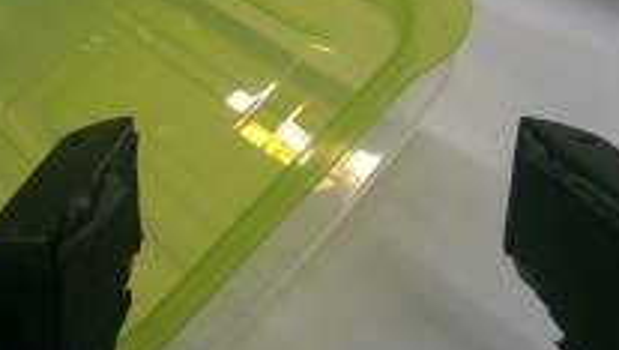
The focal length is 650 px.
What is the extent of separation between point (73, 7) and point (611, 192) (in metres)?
0.200

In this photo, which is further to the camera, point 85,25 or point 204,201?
point 85,25

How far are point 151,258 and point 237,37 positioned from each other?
7.3 centimetres

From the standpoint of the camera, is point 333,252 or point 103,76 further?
point 103,76

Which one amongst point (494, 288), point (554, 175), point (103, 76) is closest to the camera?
point (554, 175)

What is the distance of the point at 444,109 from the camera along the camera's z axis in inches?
6.91

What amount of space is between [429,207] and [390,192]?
0.035 feet

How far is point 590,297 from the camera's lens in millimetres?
87

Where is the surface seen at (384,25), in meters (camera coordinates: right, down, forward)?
(0.022, -0.044, 0.189)

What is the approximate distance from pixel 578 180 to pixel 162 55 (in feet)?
0.492

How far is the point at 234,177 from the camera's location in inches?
7.11

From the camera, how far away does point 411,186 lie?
0.552 ft

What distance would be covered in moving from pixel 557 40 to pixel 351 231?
0.076 meters

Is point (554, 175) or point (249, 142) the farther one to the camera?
point (249, 142)

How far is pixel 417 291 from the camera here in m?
0.156

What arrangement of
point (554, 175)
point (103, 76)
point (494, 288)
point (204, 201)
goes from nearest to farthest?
point (554, 175) → point (494, 288) → point (204, 201) → point (103, 76)

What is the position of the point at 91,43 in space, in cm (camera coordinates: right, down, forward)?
(-7.5, -4.5, 21.7)

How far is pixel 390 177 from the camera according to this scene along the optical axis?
17.1 cm

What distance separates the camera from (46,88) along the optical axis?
0.214 m

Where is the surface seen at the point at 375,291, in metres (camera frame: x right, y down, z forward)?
(0.015, 0.027, 0.158)

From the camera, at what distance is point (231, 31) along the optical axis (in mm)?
203

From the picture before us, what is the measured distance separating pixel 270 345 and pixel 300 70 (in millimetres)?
78

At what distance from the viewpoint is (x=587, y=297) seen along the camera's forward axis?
8.7 centimetres
